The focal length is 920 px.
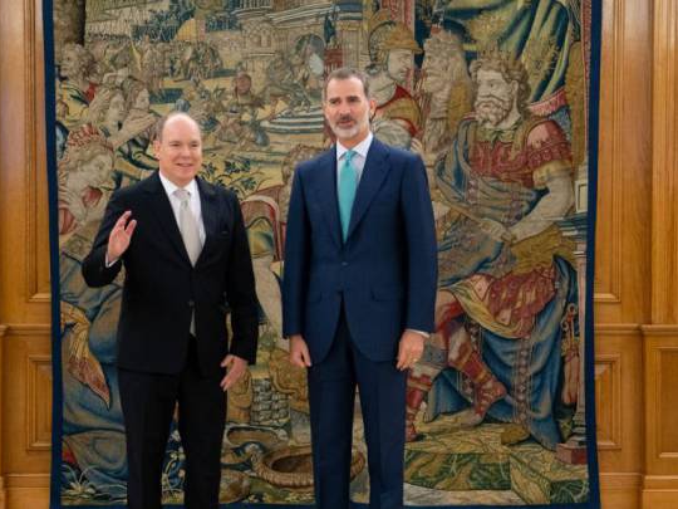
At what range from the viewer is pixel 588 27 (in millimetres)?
3962

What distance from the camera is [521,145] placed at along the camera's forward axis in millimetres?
3978

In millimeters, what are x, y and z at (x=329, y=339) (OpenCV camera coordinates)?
(-30, 267, 2875)

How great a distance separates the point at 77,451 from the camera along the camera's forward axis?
12.9 feet

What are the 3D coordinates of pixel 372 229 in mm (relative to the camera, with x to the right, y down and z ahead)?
(105, -79, 2894)

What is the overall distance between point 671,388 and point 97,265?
99.0 inches

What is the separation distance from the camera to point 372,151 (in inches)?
116

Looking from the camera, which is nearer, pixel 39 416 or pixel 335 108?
pixel 335 108

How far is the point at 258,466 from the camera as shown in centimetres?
397

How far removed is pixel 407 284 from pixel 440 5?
62.1 inches

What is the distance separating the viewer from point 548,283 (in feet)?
13.1

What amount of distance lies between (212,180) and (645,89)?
1.91 metres

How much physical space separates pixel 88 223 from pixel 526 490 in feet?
7.26

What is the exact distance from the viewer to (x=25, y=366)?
3.94 m

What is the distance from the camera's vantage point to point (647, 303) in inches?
158

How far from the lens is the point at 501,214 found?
3.98 metres

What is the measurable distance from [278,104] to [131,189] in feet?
3.71

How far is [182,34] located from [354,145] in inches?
52.5

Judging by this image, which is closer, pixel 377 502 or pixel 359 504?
pixel 377 502

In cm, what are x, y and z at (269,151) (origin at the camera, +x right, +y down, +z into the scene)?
(-30, -45, 396)

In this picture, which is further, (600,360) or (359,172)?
(600,360)
